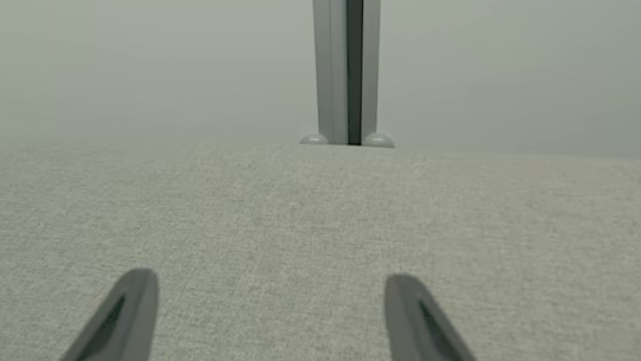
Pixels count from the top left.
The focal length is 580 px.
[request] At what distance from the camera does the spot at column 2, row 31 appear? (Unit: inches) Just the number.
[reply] 29
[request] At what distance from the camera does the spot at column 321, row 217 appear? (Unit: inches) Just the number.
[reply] 12
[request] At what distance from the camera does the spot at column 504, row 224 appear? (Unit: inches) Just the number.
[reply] 12
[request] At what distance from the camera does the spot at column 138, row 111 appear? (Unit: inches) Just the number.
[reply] 30
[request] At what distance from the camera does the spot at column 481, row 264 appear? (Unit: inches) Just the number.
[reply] 11
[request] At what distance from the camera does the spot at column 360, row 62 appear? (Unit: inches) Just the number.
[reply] 28
